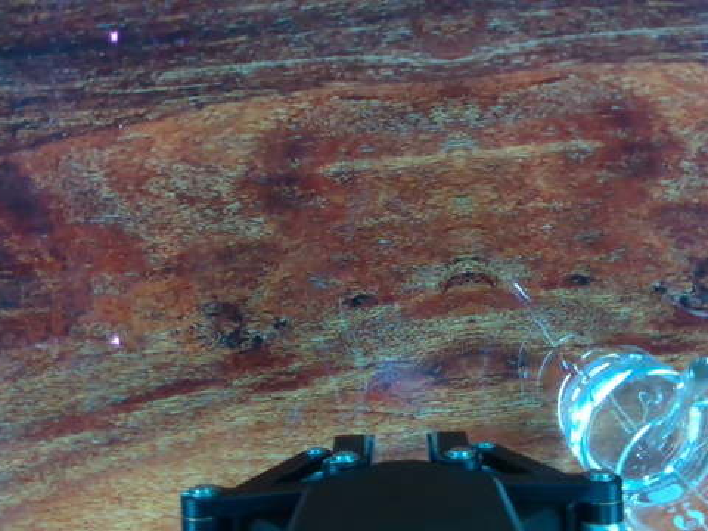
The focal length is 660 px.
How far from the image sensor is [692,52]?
42.7 cm

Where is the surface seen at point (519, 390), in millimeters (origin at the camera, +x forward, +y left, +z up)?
(457, -116, -87)

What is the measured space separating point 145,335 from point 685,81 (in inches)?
15.67

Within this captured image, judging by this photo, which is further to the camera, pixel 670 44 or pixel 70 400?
pixel 70 400

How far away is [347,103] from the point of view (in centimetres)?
43.8

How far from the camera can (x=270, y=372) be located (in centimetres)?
46.2

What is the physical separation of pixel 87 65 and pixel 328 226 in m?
0.18

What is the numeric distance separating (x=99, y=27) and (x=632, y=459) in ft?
1.47

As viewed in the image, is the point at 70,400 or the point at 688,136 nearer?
the point at 688,136

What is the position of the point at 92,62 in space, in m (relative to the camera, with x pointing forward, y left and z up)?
(0.441, 0.165, 0.128)

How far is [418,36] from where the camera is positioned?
0.43 m

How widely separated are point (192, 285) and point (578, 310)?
0.26 metres

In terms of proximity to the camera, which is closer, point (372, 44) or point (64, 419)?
point (372, 44)

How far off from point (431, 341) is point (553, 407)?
0.10m

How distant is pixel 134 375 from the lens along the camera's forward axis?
465 millimetres

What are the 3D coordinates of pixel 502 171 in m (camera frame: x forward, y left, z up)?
(0.440, -0.099, 0.063)

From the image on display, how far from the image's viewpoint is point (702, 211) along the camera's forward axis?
1.436ft

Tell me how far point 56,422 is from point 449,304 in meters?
0.28

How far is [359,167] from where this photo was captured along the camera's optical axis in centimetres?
44.3

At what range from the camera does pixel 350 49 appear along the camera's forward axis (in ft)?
1.43

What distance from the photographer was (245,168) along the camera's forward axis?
44.6cm
